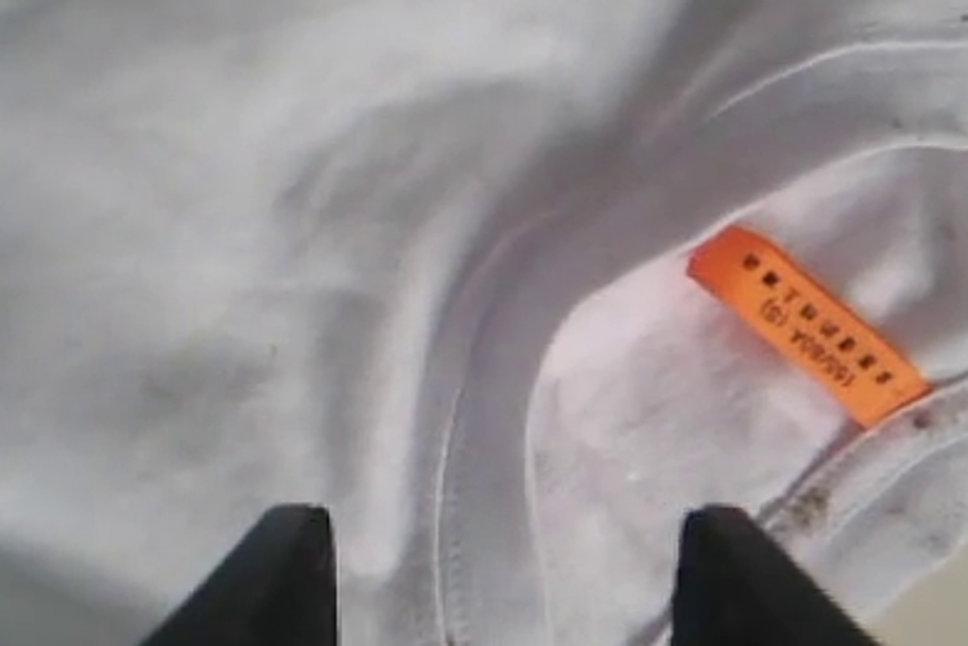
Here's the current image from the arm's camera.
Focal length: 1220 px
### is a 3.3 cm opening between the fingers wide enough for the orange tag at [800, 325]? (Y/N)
Y

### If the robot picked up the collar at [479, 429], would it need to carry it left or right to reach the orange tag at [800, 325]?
Right

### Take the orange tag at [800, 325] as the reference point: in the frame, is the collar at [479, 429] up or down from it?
Down

